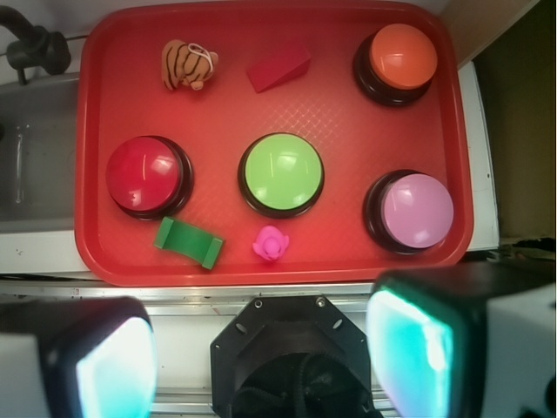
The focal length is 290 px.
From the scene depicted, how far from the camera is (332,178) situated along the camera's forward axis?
30.2 centimetres

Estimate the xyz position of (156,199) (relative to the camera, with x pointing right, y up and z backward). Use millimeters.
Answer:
(-102, 13, -268)

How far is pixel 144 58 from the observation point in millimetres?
307

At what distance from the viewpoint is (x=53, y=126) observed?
1.025ft

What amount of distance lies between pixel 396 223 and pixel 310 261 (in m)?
0.09

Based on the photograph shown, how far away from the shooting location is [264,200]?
0.883 ft

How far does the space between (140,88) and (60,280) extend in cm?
22.9

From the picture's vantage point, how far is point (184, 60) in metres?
0.28

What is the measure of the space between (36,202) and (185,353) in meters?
0.24

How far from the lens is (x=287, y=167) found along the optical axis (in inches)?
10.65

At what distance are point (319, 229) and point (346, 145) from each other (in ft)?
0.31

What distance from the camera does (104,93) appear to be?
0.996ft

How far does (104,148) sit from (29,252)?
0.14 meters

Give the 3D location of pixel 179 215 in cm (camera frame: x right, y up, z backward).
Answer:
(-8.7, -0.2, -29.5)

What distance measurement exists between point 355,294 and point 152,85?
31.0 centimetres

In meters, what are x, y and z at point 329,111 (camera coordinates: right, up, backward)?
(0.070, 0.109, -0.308)

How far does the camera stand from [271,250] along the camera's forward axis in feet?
0.92

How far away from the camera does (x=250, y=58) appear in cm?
31.0
